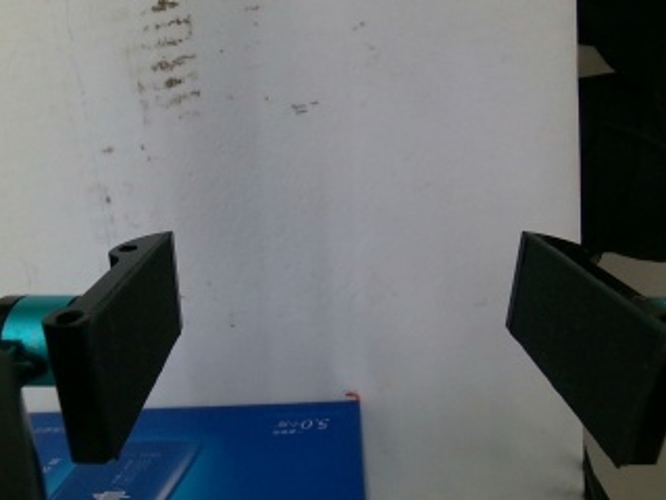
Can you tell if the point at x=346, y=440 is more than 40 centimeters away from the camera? No
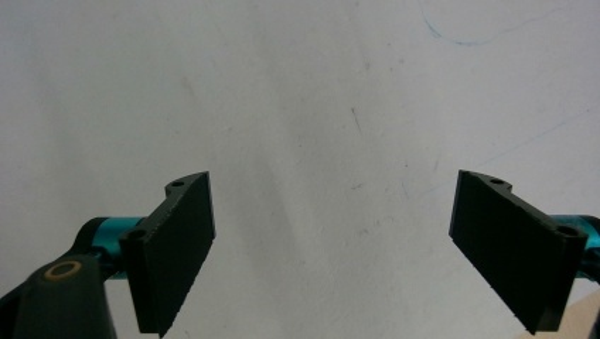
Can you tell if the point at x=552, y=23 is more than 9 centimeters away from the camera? Yes
